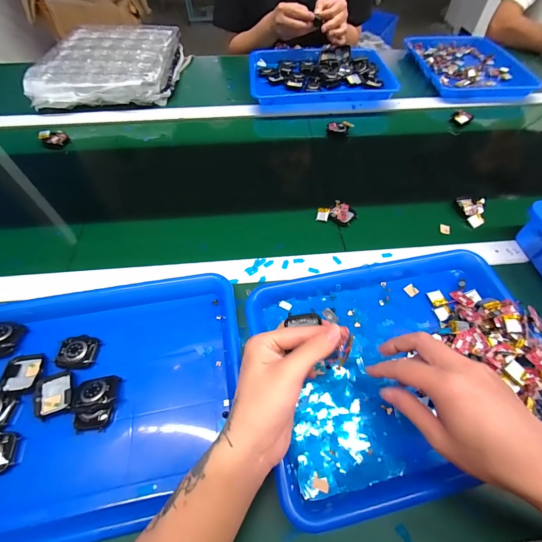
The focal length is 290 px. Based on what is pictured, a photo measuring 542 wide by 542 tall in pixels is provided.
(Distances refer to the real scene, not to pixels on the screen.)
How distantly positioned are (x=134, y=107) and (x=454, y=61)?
811mm

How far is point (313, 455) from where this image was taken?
0.934 feet

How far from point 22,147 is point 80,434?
75.8 centimetres

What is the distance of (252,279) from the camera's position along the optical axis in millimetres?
409

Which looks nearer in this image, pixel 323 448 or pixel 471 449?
pixel 471 449

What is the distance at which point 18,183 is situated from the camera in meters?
0.738

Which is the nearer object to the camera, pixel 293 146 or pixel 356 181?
pixel 293 146

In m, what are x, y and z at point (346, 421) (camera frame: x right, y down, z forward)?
(0.082, 0.162, 0.302)

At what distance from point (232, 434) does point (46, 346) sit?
282 millimetres

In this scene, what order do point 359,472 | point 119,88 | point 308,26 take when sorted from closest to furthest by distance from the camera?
point 359,472 → point 119,88 → point 308,26

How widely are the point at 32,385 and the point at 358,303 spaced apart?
391mm

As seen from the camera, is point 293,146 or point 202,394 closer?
point 202,394

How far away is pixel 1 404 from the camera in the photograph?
1.015ft

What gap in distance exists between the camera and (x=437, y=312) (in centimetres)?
36.9

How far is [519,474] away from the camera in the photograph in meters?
0.186

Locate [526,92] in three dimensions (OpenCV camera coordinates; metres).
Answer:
(0.580, -0.404, 0.649)

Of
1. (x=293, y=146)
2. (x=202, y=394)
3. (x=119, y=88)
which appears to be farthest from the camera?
(x=293, y=146)

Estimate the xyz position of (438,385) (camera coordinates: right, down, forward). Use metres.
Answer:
(0.132, 0.090, 0.220)

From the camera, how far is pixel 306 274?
41.3 cm

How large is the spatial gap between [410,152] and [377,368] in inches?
54.87

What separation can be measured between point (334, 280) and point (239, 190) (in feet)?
3.055

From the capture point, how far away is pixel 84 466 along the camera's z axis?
29.0cm

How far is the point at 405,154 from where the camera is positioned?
1.381 m
